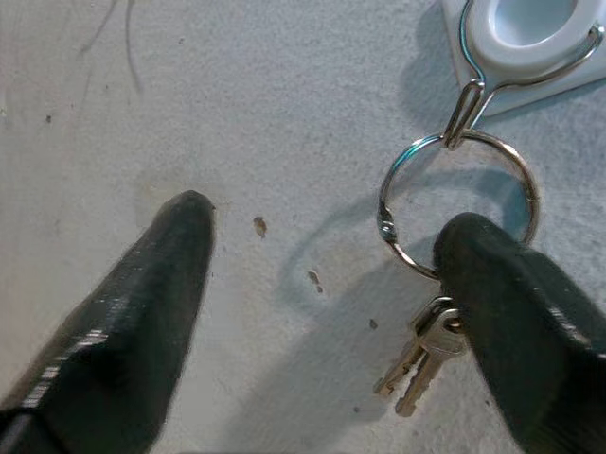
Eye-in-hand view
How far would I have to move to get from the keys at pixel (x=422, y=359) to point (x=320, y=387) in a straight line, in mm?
46 millimeters

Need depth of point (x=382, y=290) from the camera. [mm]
128 millimeters

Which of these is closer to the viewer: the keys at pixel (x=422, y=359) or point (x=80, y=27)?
The keys at pixel (x=422, y=359)

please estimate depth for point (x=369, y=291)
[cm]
13.1 centimeters

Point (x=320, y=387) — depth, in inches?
5.8 inches

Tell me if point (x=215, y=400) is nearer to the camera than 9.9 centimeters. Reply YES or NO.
NO

